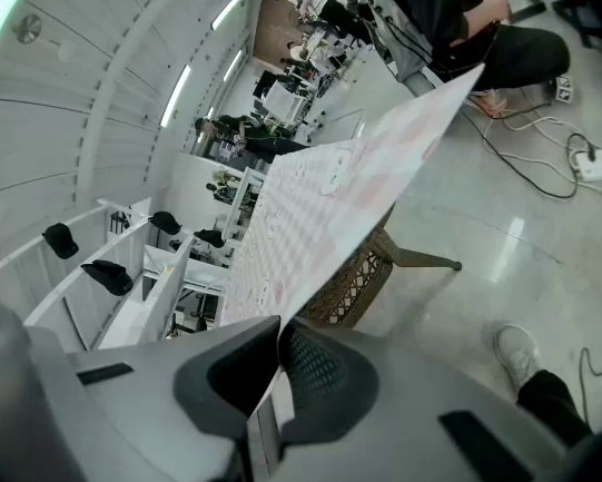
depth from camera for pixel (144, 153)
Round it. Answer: 208 centimeters
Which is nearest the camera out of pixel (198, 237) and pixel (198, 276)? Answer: pixel (198, 237)
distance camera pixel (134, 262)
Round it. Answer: 95 centimeters
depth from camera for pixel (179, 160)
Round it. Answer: 347 centimeters
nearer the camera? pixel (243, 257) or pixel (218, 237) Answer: pixel (243, 257)
